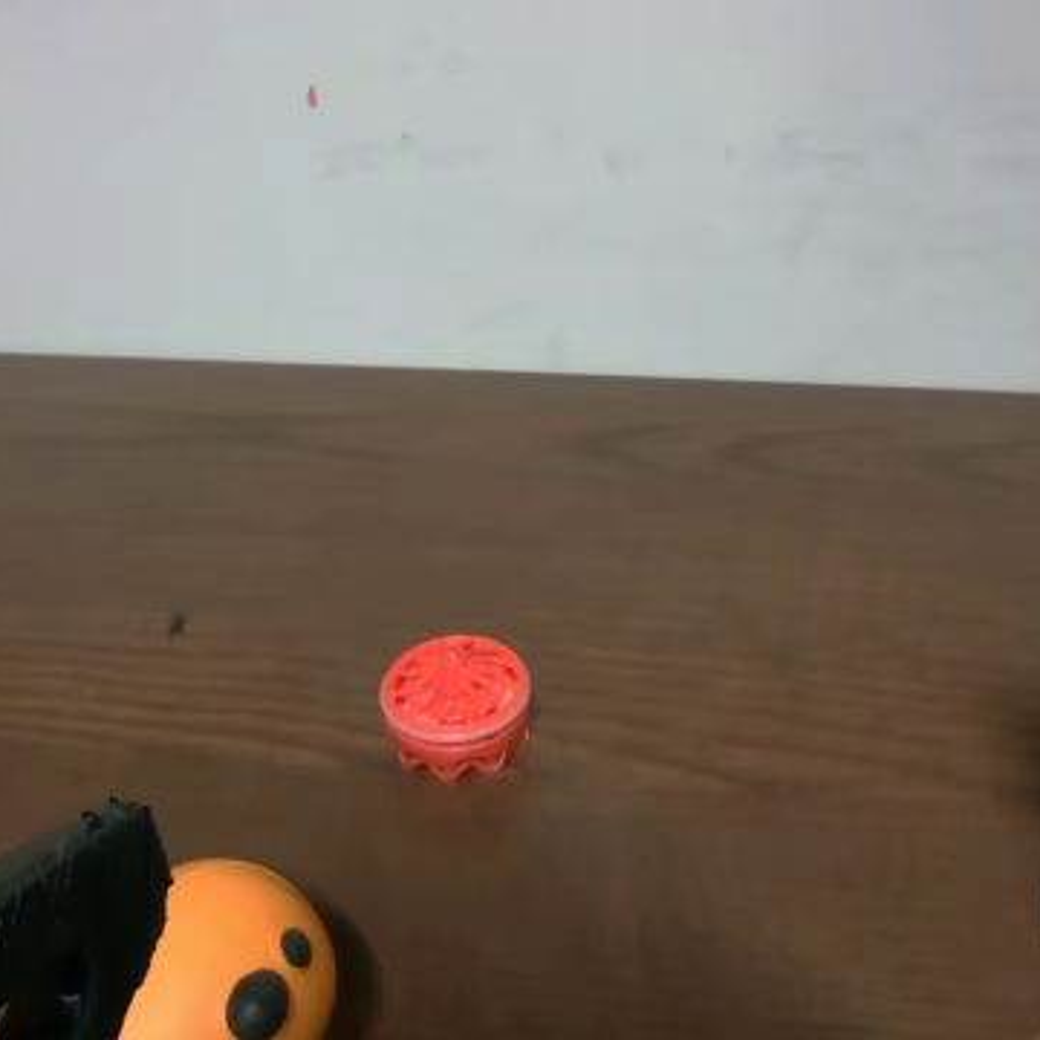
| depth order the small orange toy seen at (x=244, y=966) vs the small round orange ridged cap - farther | the small round orange ridged cap |
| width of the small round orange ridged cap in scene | 49 mm |
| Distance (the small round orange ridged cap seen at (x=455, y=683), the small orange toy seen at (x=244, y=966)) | 138 mm |
